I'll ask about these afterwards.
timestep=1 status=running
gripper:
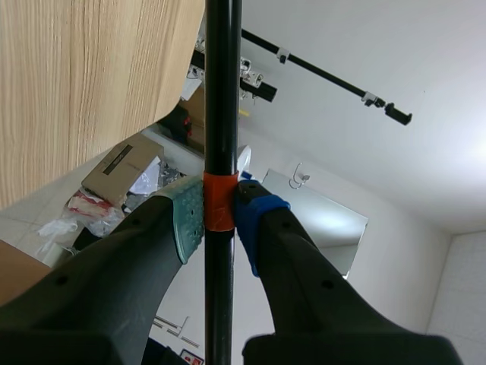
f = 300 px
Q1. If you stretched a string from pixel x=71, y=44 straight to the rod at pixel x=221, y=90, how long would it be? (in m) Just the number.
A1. 0.19

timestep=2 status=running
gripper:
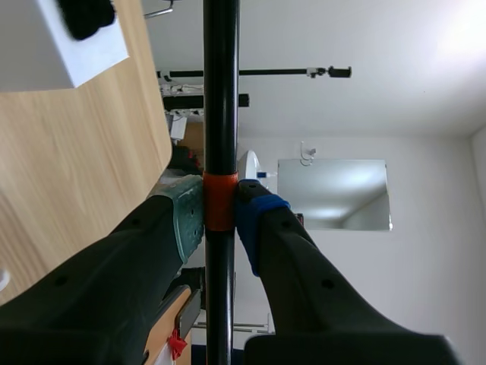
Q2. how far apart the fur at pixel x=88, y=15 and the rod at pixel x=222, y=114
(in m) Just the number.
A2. 0.24

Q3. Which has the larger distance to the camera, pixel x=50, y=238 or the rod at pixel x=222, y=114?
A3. pixel x=50, y=238

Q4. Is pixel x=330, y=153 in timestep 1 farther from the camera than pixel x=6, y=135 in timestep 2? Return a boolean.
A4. true

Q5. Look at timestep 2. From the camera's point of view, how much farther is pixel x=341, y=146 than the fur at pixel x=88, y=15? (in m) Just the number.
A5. 2.36

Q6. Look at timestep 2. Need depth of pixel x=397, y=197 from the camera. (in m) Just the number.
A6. 2.44

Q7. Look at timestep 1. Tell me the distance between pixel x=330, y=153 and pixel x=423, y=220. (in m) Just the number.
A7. 1.01

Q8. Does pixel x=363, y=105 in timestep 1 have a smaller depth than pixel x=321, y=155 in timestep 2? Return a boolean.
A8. true

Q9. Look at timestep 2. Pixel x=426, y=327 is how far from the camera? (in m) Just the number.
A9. 2.19

